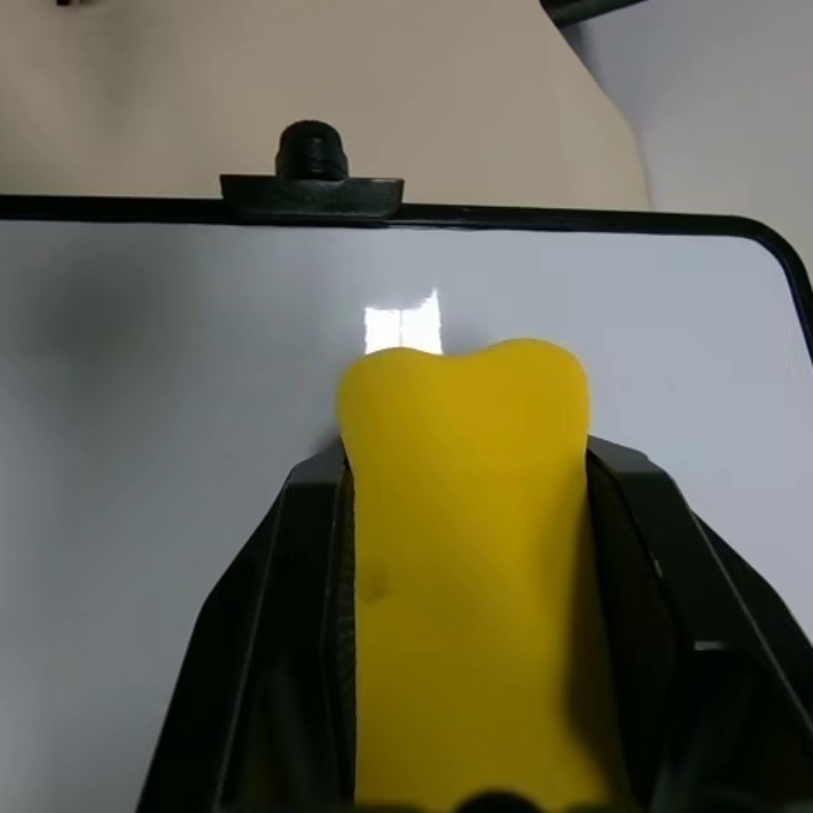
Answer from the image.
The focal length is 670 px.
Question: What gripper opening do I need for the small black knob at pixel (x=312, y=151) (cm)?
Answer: It measures about 1.1 cm.

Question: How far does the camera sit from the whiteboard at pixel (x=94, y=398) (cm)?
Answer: Roughly 10.3 cm.

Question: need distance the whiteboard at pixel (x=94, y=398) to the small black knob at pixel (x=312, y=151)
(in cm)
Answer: I get 5.6 cm.

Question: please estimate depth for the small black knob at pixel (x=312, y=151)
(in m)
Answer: I'd estimate 0.118 m.

